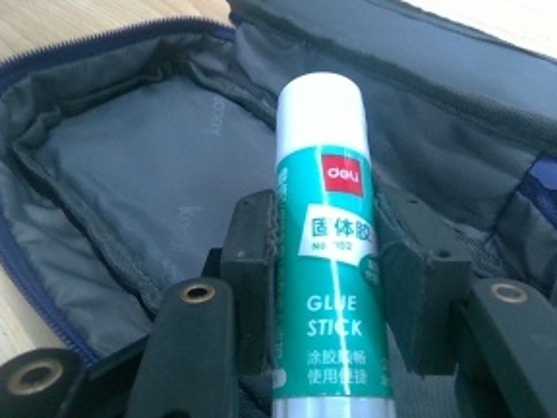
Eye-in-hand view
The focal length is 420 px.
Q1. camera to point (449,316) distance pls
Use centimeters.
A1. Point (449,316) sits 7.3 centimeters from the camera.

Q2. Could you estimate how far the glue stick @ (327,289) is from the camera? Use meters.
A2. Looking through the camera, the glue stick @ (327,289) is about 0.083 meters away.

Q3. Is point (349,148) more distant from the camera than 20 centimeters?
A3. No.

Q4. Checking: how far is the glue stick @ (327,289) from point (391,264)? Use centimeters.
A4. In the real scene, the glue stick @ (327,289) and point (391,264) are separated by 1.4 centimeters, point to point.

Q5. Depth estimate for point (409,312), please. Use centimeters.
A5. Point (409,312) has a depth from the camera of 7.7 centimeters.

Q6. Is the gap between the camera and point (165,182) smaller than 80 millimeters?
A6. No.

